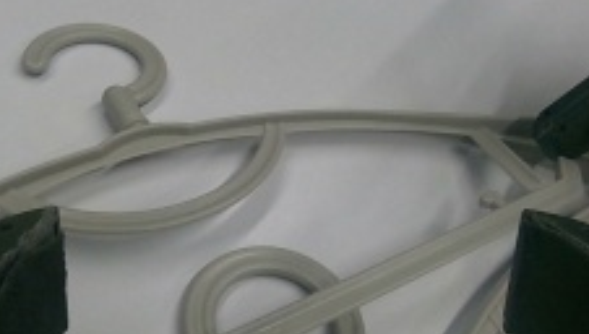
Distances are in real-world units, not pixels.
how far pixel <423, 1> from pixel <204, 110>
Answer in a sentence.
The Euclidean distance from pixel <423, 1> to pixel <204, 110> measures 187 mm.
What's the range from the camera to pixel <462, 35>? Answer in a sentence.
In camera coordinates, pixel <462, 35> has a depth of 365 mm.
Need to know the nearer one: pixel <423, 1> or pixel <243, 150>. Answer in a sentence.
Of pixel <423, 1> and pixel <243, 150>, the camera is closer to pixel <243, 150>.
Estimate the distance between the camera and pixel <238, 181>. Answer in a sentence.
Looking through the camera, pixel <238, 181> is about 239 mm away.
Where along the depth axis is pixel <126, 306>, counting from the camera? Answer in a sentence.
Measured from the camera, pixel <126, 306> is 190 mm away.
